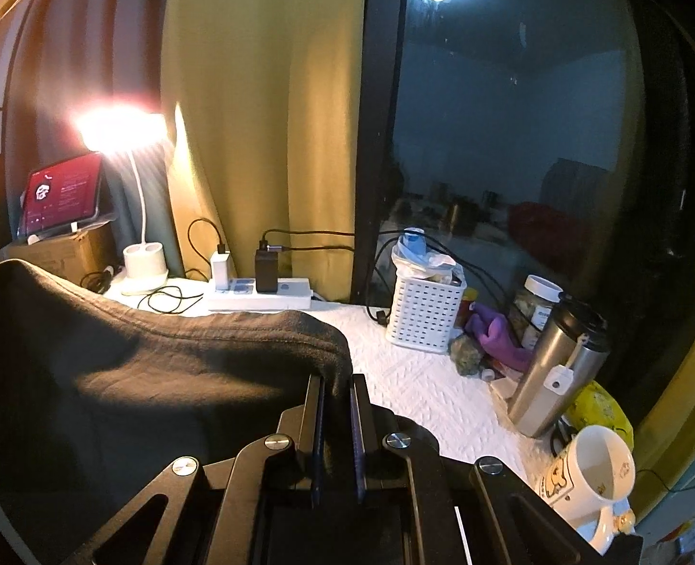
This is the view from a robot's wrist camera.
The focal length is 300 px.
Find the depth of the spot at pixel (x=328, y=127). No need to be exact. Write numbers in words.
thirty-six centimetres

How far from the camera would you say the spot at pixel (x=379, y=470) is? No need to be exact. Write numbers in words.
six centimetres

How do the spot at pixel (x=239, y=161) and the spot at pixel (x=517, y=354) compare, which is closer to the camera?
the spot at pixel (x=517, y=354)

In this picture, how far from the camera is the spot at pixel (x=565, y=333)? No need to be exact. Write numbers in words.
twenty-three centimetres

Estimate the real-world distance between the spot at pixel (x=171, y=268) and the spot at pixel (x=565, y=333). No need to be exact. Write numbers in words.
sixty-eight centimetres

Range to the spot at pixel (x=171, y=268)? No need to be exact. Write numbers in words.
fifty-six centimetres

